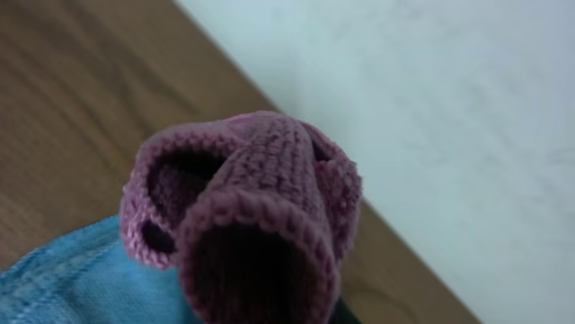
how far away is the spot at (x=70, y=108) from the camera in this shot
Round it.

approximately 21 cm

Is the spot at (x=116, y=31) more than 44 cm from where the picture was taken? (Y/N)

N

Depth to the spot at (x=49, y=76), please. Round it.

approximately 20 cm

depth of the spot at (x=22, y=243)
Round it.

approximately 17 cm

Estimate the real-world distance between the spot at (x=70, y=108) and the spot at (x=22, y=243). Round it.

approximately 9 cm

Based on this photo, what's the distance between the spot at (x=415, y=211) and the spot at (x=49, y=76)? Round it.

approximately 35 cm

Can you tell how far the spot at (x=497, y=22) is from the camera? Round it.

approximately 21 cm

